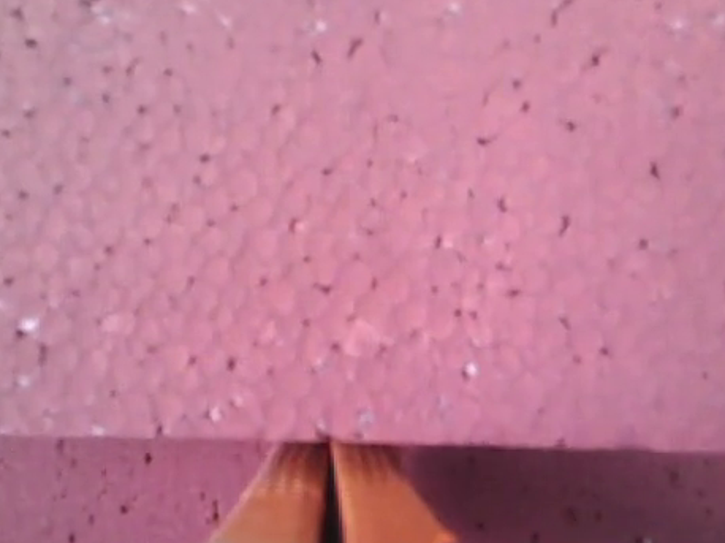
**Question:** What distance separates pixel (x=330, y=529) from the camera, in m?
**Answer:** 0.097

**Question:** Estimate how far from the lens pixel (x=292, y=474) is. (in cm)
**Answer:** 9.5

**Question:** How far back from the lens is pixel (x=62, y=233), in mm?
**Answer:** 94

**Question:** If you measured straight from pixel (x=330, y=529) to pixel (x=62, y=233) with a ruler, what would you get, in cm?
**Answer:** 4.9

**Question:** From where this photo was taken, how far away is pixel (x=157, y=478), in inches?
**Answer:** 5.8

